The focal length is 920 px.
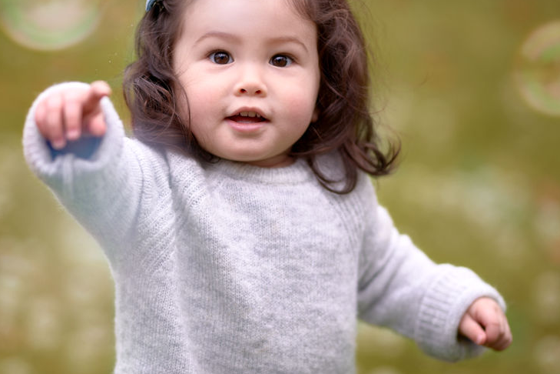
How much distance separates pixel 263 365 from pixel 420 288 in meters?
0.42

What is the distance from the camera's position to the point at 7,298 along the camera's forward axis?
12.2 ft

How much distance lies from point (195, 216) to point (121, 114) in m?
2.80

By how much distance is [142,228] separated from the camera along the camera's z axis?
158cm

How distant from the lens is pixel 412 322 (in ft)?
6.30

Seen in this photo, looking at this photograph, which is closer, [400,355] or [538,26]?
[400,355]

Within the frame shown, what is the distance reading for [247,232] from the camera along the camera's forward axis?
5.46 feet

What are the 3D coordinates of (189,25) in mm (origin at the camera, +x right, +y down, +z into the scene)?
(-161, -286, 1644)

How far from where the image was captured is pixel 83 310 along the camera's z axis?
376cm

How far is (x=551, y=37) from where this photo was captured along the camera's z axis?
21.4 ft

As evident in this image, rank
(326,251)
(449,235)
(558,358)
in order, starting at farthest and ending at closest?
(449,235) > (558,358) > (326,251)

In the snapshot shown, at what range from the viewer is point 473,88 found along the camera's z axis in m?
5.89

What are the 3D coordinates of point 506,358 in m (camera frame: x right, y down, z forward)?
(0.86, 0.65, 3.55)

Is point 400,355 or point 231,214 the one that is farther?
point 400,355

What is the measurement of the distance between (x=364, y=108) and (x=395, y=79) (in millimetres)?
4064

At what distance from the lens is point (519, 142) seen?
5.37 metres

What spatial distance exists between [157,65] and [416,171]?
3439 mm

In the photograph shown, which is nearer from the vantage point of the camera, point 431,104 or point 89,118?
point 89,118

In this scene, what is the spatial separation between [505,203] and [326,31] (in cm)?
320

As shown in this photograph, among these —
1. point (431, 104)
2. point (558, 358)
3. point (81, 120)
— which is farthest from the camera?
point (431, 104)

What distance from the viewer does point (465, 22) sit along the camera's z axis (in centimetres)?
661

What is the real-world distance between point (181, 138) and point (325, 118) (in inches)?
12.7

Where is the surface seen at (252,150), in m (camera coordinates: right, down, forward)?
(-0.05, -0.06, 1.64)
